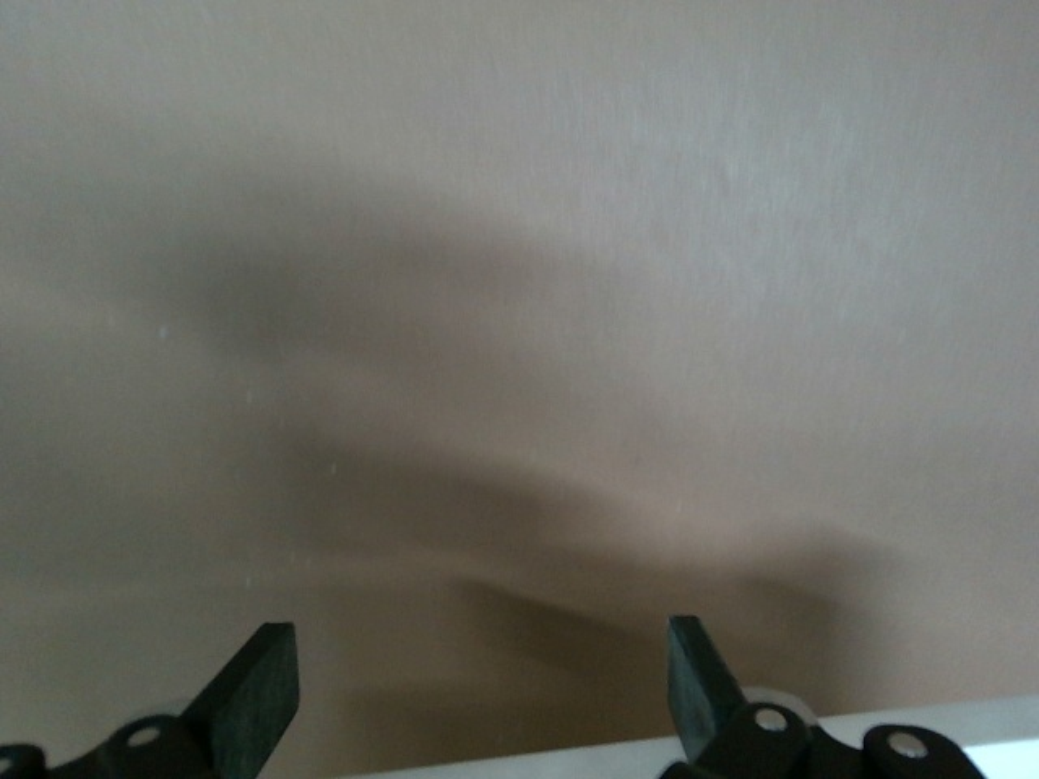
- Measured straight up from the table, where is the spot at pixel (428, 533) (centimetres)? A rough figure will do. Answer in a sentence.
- The spot at pixel (428, 533) is 0 cm above the table.
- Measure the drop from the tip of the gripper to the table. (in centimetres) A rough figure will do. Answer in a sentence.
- To bring its tips level with the table, the hand must descend 4 cm.
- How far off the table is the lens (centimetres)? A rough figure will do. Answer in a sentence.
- The camera is 18 cm above the table.
